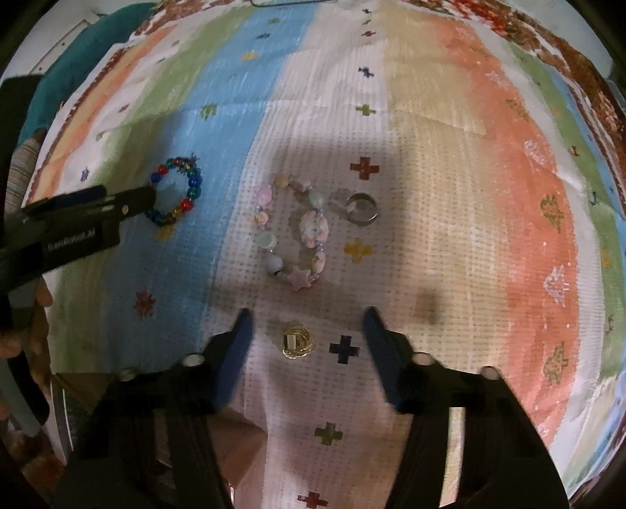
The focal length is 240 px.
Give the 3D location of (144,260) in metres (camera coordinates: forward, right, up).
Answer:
(0.152, -0.129, -0.004)

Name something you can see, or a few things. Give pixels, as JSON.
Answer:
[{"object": "coloured bead bracelet", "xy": [176, 196]}, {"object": "pastel bracelet", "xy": [294, 235]}, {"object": "silver ring", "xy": [362, 208]}, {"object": "gold ring", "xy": [297, 343]}]

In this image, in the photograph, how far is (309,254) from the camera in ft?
0.462

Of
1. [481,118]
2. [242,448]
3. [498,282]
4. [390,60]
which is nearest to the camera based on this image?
[242,448]

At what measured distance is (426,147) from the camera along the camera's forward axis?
0.501 ft

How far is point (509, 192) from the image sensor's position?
0.463ft

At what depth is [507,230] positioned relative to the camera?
0.135 meters

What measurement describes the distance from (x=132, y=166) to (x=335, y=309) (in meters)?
0.232

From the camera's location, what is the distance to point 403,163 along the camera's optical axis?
0.495 ft

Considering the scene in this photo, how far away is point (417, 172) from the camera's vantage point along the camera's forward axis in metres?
0.148

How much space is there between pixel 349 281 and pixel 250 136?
13.3cm

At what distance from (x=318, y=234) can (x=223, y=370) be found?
9.3 cm

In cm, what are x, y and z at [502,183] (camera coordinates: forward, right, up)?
(14.3, 15.4, 5.9)

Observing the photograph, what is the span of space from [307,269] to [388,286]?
4.7 centimetres

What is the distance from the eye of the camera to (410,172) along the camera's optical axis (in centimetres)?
14.8

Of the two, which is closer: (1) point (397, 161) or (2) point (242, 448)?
(2) point (242, 448)

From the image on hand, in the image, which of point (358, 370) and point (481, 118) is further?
point (481, 118)

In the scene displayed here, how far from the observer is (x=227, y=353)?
0.082 m
